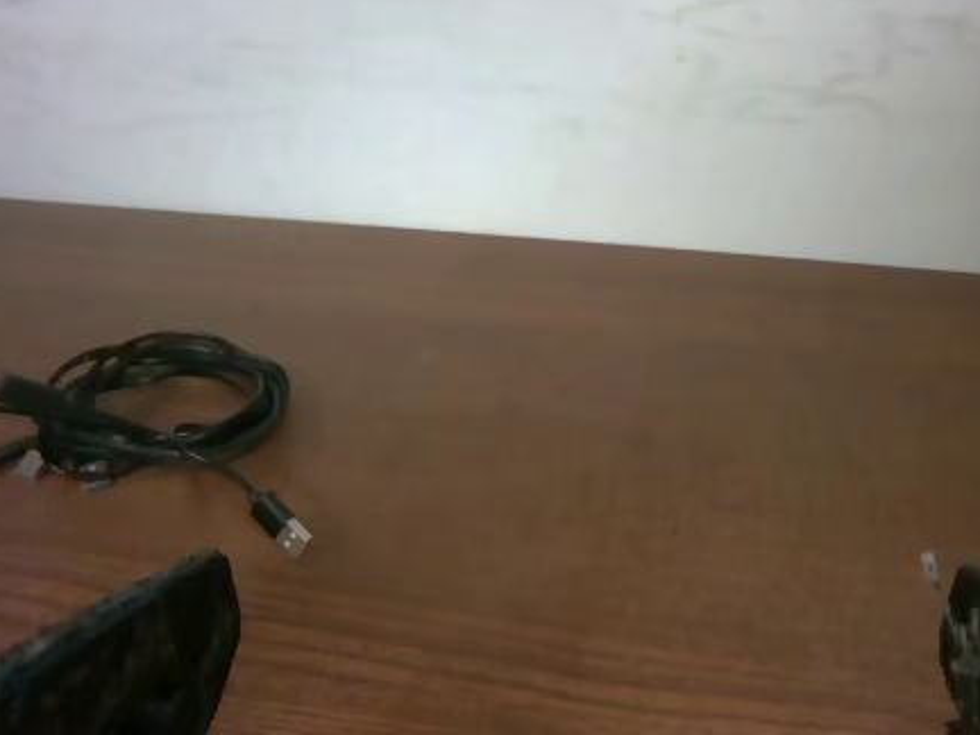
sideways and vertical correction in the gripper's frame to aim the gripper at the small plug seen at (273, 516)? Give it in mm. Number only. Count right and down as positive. (-145, 142)
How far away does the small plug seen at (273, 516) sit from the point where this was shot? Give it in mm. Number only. 326
